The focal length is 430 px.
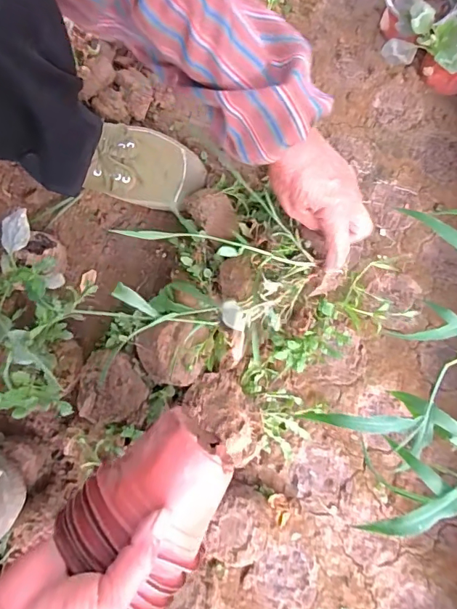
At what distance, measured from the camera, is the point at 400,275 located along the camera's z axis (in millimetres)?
529

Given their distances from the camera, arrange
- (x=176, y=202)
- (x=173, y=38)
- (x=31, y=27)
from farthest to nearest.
(x=176, y=202) > (x=173, y=38) > (x=31, y=27)

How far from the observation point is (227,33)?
0.28 metres

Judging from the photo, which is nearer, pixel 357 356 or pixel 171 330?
pixel 171 330

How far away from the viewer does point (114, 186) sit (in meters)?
0.47

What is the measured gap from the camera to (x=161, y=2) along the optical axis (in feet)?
0.84

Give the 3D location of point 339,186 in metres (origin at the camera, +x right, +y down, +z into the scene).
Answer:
(0.095, -0.104, 0.353)

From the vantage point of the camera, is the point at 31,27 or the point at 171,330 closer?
the point at 31,27

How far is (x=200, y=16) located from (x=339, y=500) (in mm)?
499

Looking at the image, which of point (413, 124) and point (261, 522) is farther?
point (413, 124)

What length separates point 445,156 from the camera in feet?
1.75

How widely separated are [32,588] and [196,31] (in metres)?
0.37

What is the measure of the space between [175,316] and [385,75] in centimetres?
42.8

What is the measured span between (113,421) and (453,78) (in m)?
0.56

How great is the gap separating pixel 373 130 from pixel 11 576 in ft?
1.84

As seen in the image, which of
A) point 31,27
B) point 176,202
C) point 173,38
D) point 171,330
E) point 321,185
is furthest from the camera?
point 176,202

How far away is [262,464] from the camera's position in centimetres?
51.4

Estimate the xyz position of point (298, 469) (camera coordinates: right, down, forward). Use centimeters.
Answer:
(7.6, 17.2, 52.8)

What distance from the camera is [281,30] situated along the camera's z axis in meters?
0.31

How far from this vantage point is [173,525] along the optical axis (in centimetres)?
34.0

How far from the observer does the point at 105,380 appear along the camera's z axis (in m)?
0.45

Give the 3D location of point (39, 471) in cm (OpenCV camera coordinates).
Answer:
(-20.4, 16.8, 50.7)

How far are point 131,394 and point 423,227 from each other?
39.6 cm
